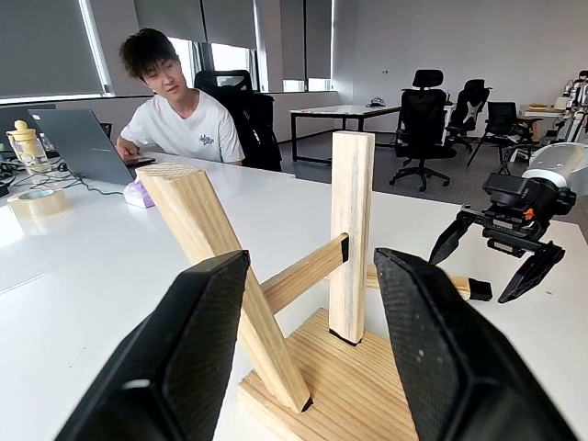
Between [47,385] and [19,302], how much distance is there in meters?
0.202

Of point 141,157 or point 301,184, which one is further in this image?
point 141,157

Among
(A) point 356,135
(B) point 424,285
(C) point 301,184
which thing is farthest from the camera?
(C) point 301,184

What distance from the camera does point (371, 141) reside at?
0.244m

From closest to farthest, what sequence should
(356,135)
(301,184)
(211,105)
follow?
(356,135), (301,184), (211,105)

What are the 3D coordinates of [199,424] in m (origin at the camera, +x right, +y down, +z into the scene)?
(-0.023, 0.042, 0.063)

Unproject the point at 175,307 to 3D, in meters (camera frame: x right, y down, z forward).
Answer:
(-0.029, 0.016, 0.064)

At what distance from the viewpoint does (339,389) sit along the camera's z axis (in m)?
0.261

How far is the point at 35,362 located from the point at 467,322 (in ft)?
1.479

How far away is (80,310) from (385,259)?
0.470 meters

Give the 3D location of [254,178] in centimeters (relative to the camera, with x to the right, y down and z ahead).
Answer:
(-17.1, -20.8, 96.7)

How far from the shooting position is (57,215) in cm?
70.6

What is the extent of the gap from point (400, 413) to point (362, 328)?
85 mm

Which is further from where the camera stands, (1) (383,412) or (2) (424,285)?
(1) (383,412)

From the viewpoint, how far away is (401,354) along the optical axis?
78 mm

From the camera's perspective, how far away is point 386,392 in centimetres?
25.8

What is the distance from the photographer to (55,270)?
19.18 inches

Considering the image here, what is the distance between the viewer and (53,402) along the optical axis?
277 millimetres

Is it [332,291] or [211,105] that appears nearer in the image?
[332,291]

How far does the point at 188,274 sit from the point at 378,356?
0.270 m

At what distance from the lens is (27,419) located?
0.261m

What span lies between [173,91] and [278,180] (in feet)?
1.792

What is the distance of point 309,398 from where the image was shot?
0.813 feet
